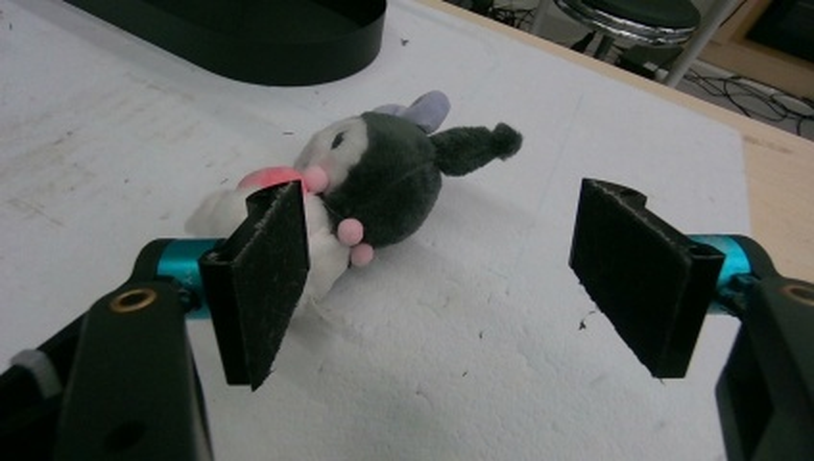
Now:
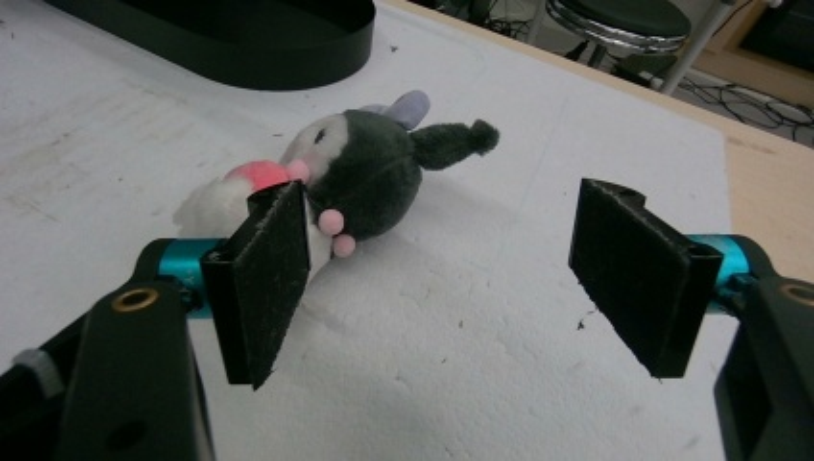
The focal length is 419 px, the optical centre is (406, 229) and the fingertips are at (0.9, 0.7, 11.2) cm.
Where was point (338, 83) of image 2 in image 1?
[349, 78]
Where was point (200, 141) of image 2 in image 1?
[208, 140]
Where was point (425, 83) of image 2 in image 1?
[438, 79]
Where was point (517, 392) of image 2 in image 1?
[540, 407]
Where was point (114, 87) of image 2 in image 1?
[117, 82]
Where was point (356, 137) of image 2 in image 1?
[376, 142]
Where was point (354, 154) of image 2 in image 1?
[374, 161]
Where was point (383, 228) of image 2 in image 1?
[402, 236]
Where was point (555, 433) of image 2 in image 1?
[580, 449]
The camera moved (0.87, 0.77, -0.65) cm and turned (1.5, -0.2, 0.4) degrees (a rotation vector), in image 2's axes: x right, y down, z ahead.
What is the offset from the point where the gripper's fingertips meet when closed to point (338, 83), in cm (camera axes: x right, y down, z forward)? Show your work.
Match in image 1: (349, 78)
Lens distortion: small, but the point shifts too little to triangulate reliably
Depth by eye ≈ 29.8 cm
Right of the camera = (x - centre x) × depth / focal length = (338 - 406) × 29.8 / 419 = -4.8 cm
Down from the camera = (y - centre y) × depth / focal length = (83 - 229) × 29.8 / 419 = -10.4 cm
Offset = (right, down, depth) - fingertips = (-4.8, -10.4, 29.8) - (0.9, 0.7, 11.2) = (-5.7, -11.1, 18.6) cm
Between the fingers? no
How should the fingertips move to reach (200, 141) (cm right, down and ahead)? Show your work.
Match in image 1: (208, 140)
Lens distortion: small
Corrected for the turn = (208, 140) rotated by (-1.5, 0.2, -0.4) degrees = (210, 153)
Shift in y = 153 - 141 = 12 px
Pixels from centre = 153 - 229 = -76 px
Depth = (focal length × move down - pixels from centre × move ahead) / shift = (419 × 0.77 - (-76) × (-0.65)) / 12 = (322.63 - 49.4) / 12 = 273.23 / 12 = 22.8 cm
Right of the camera = (x - centre x) × depth / focal length = (200 - 406) × 22.8 / 419 = -11.2 cm
Down from the camera = (y - centre y) × depth / focal length = (141 - 229) × 22.8 / 419 = -4.8 cm
Offset = (right, down, depth) - fingertips = (-11.2, -4.8, 22.8) - (0.9, 0.7, 11.2) = (-12.1, -5.5, 11.6) cm
Between the fingers? no
